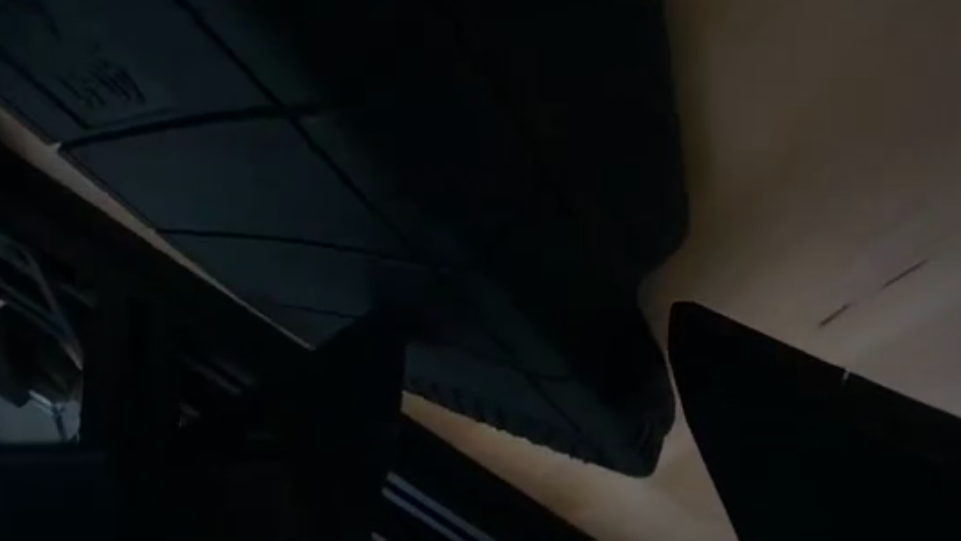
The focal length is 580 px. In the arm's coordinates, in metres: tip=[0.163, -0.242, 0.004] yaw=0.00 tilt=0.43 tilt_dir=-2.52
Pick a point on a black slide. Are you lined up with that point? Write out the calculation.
Black slide: pixel (356, 85)
Spot straight below the gripper: (539, 335)
Error right in the picture ≈ -0.016 m
Error up in the picture ≈ 0.055 m
Picture right, in the arm's axes = (cos(yaw), sin(yaw)) = (cos(0.00), sin(0.00)) = (1.000, 0.000)
Picture up, in the arm's axes = (-sin(yaw), cos(yaw)) = (0.000, 1.000)
Move = error right × picture right + error up × picture up = -0.016 × (1.000, 0.000) + 0.055 × (0.000, 1.000) = (-0.016, 0.055) m
Goal = tip + move = (0.163, -0.242) + (-0.016, 0.055) = (0.147, -0.187) m
Length of the move = √((-0.016)² + 0.055²) = 0.057 m
Lined up (within 0.02 m)? 0.057 ≥ 0.02, so no
